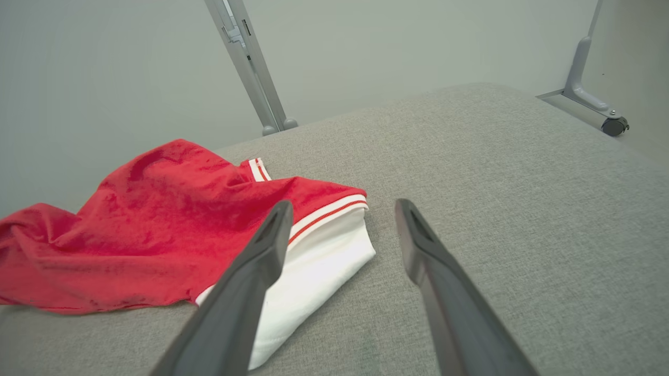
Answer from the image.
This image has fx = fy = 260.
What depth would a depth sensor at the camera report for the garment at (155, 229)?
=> ~0.246 metres
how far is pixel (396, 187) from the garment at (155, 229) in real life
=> ~0.241 metres
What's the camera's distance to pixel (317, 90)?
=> ~0.694 metres
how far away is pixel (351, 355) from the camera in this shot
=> ~0.170 metres
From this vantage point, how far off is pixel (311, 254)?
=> ~0.210 metres
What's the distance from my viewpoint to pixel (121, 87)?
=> ~0.598 metres
